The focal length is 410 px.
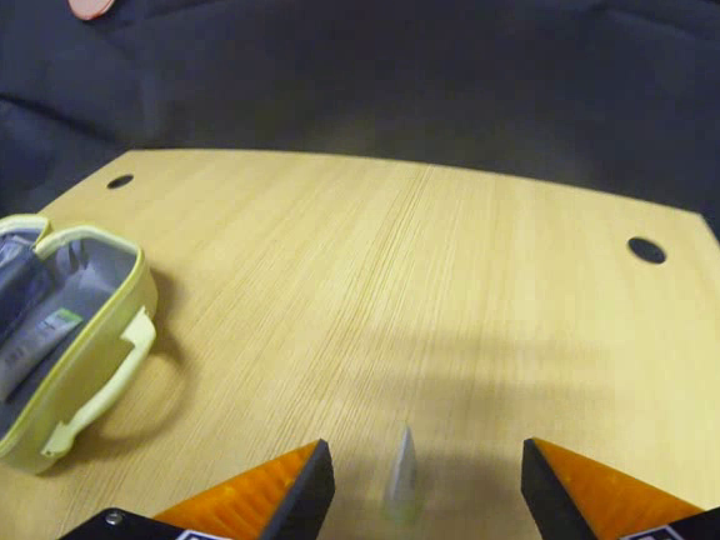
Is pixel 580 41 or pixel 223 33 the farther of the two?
pixel 223 33

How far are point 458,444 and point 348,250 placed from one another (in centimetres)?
24.6

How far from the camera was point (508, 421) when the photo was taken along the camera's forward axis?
25.2cm

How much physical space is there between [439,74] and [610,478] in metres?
0.48

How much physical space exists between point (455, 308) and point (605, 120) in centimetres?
33.5

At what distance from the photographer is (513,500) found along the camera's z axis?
0.20 meters

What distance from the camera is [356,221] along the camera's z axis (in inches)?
17.95

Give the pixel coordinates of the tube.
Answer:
(28,355)

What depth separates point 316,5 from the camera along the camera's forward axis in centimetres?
38.8

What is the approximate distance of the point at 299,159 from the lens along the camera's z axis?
0.60 metres

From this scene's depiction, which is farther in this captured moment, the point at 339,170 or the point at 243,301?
the point at 339,170

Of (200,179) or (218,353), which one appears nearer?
(218,353)

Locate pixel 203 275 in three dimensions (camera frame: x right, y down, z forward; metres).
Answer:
(-0.166, 0.006, 0.404)

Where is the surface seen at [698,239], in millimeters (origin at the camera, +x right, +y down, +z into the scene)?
(446, -52, 399)

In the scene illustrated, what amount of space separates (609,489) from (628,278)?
0.34 meters

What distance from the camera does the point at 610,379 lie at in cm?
26.6

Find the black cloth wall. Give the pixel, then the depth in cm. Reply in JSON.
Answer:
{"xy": [428, 83], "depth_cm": 44.6}

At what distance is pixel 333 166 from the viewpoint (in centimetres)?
57.0

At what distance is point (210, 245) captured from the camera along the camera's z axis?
0.44 m
